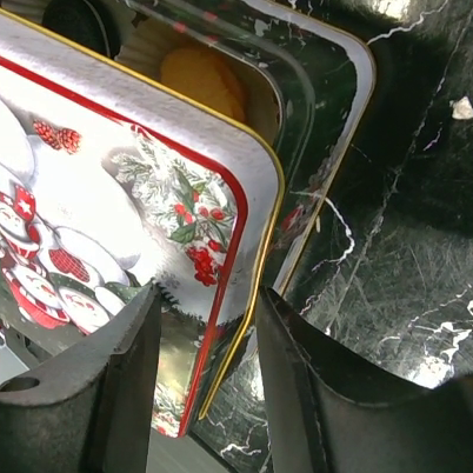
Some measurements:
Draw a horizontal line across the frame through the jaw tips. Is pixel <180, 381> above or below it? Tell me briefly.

In the frame, pixel <180, 381> is below the jaw tips.

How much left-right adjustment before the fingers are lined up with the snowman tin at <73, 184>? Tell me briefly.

I'd say 0.041m left.

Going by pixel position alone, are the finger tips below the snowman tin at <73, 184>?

Yes.

